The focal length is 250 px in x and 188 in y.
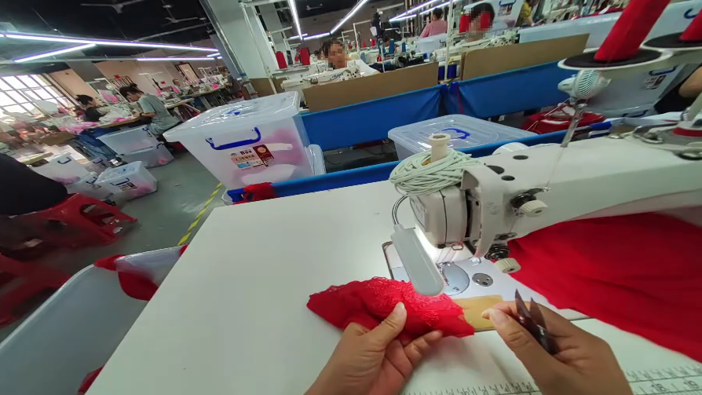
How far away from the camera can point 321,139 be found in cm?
176.1

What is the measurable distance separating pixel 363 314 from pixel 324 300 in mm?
72

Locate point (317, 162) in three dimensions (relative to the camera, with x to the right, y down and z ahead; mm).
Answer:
(-146, -198, 1078)

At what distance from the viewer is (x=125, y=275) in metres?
0.761

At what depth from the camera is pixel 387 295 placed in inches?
10.67

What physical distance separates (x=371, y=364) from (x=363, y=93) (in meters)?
1.590

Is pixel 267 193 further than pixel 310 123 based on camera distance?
No

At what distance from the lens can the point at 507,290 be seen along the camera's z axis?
1.026 ft

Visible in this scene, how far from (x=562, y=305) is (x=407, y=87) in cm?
156.9

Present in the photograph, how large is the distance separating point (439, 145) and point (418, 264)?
0.136 m

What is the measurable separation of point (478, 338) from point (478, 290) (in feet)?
0.250

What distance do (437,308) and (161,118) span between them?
4.934 m

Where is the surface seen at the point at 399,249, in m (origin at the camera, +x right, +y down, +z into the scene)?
(0.047, 0.067, 0.242)

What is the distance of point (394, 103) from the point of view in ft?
5.140

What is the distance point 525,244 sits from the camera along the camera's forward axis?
325 millimetres

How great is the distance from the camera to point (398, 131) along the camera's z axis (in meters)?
1.274

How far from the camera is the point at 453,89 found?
160.5cm

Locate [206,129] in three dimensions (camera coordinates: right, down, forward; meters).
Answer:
(-0.420, -0.261, 0.728)

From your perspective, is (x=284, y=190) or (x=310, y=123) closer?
(x=284, y=190)

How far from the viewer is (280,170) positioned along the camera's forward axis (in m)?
0.917
